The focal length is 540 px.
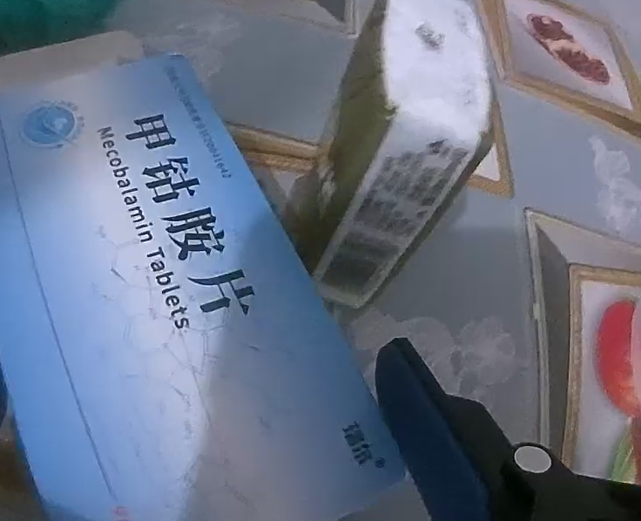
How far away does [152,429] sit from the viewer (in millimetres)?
96

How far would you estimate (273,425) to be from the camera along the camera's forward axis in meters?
0.104

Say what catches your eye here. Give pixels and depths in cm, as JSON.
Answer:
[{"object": "blue tablet box", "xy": [165, 330], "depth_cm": 10.6}]

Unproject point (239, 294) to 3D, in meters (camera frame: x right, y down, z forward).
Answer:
(-0.017, 0.007, 0.115)

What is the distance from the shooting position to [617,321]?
7.50 inches

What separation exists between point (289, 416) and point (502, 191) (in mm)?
138

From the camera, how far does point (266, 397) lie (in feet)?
0.348

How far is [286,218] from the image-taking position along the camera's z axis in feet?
0.551

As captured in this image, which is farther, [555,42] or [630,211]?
[555,42]

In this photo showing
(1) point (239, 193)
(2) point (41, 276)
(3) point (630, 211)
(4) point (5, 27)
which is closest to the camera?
(2) point (41, 276)

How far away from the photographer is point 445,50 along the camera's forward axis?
109mm

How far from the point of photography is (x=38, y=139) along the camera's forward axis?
4.68 inches

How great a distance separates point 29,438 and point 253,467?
1.72 inches

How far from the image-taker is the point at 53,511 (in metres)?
0.083

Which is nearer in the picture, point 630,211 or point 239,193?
point 239,193

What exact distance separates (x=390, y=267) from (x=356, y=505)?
6.1 centimetres

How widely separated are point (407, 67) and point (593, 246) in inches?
5.74

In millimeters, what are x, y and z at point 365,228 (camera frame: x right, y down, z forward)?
(10, -7, 125)
